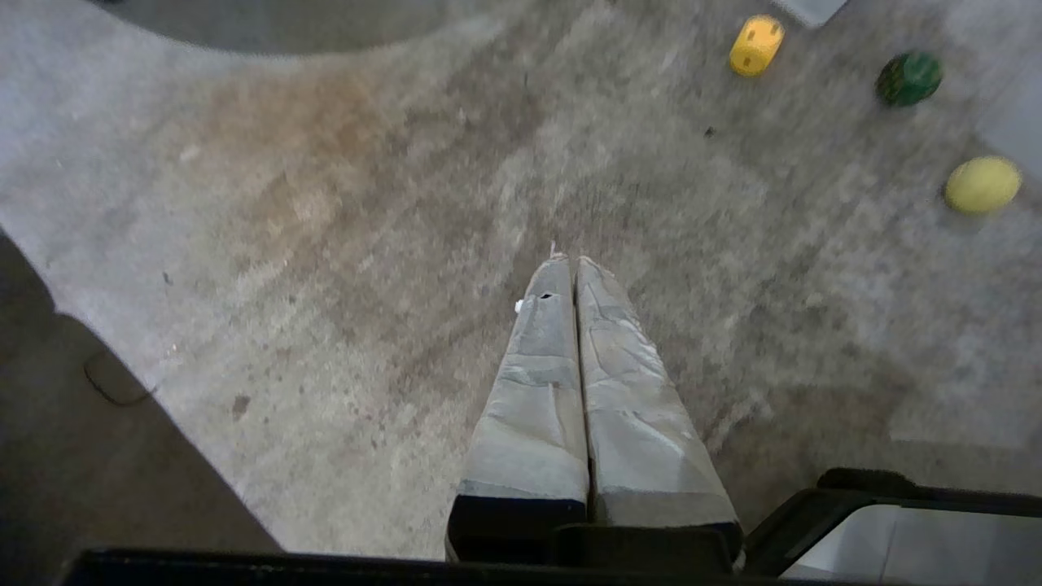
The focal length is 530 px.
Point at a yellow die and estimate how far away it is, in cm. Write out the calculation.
Location: (758, 43)
Endpoints: (738, 37), (774, 55)
Size in pixels = √((774 − 738)² + (55 − 37)²) = 40 px
True size ≈ 4.9 cm
Distance from the camera = focal length × true size ÷ size in pixels = 530 × 4.9 ÷ 40 = 64.9 cm
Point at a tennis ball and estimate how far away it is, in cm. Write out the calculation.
Location: (982, 188)
Endpoints: (983, 157), (983, 212)
Size in pixels = 212 − 157 = 55 px
True size ≈ 6.4 cm
Distance from the camera = focal length × true size ÷ size in pixels = 530 × 6.4 ÷ 55 = 61.7 cm
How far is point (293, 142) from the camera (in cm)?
69.4
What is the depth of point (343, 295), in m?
0.65
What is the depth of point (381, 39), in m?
0.72
